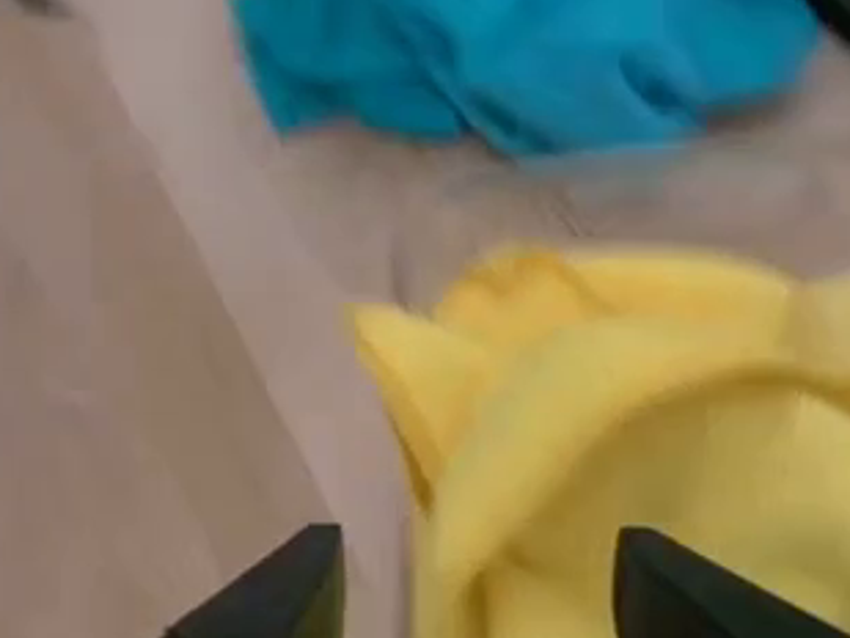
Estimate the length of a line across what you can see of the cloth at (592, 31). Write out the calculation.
Real size: about 25.4 cm
Opposite edges: (243, 31), (815, 31)
Size in pixels = 815 - 243 = 572 px
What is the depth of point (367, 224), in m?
0.394
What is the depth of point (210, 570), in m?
0.334
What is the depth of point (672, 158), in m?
0.382
